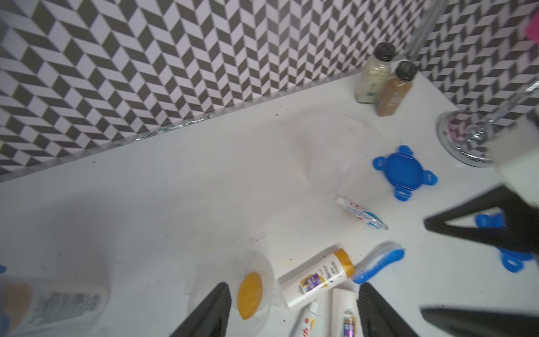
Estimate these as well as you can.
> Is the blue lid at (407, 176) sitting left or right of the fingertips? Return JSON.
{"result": "right"}
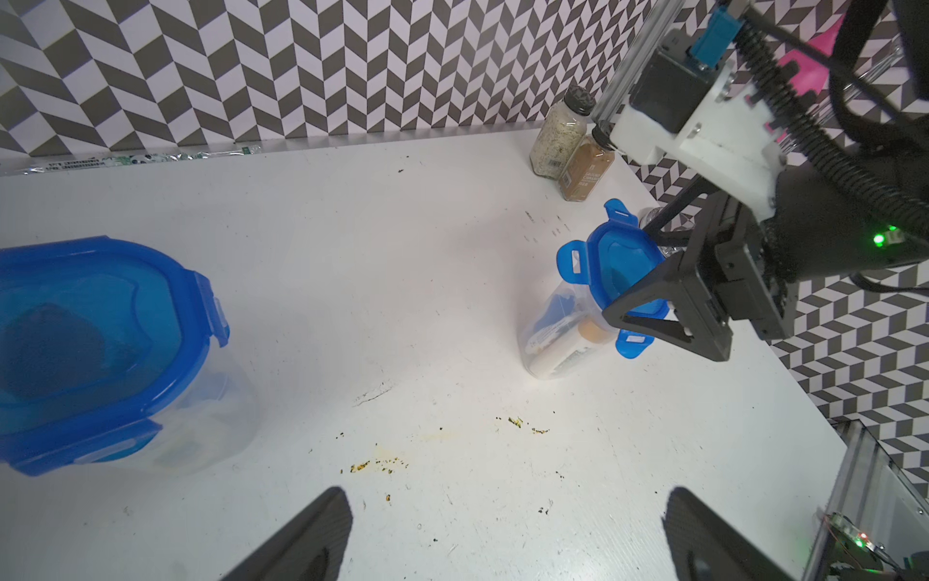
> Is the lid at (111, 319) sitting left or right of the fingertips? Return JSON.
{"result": "left"}
